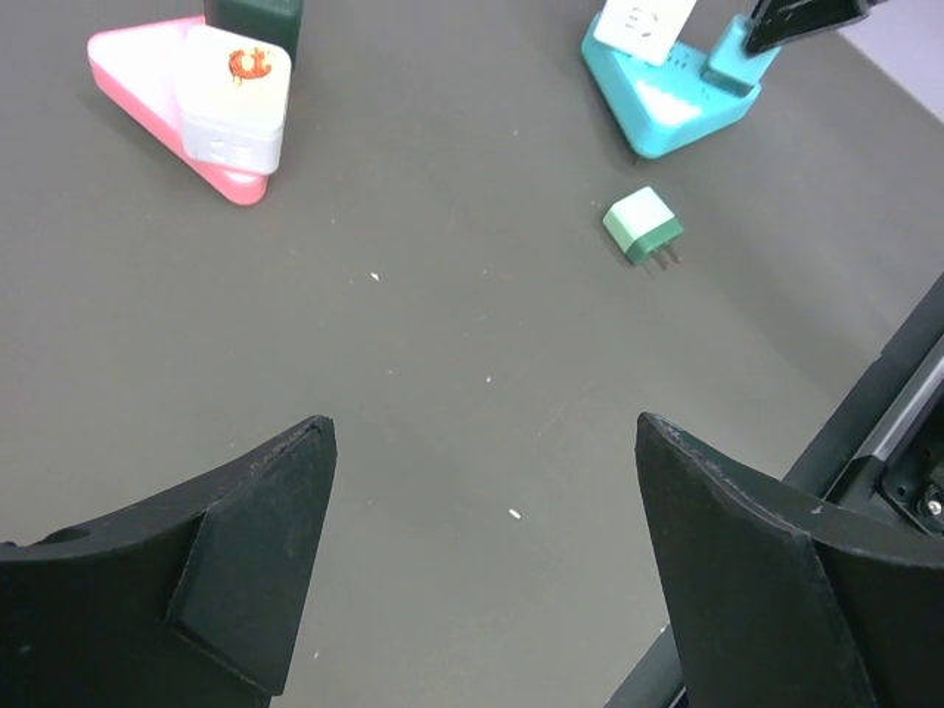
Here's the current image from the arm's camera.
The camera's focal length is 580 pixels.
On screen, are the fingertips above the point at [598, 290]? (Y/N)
N.
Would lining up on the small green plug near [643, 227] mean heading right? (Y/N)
Y
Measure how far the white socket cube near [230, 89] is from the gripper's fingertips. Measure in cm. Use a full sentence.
The separation between the fingertips and the white socket cube near [230, 89] measures 28 cm.
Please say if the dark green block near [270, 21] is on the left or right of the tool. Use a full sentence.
To center on the dark green block near [270, 21], the arm must translate left.
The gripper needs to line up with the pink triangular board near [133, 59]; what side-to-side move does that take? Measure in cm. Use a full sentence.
Laterally, the pink triangular board near [133, 59] lies away from the gripper tips by 23 cm left.
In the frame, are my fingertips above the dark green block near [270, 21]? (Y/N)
N.
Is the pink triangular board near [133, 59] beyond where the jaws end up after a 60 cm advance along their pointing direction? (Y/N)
N
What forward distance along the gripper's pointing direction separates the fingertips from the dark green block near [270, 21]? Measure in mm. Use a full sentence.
The dark green block near [270, 21] lies ahead of the gripper tips, along the gripper axis, by 309 mm.
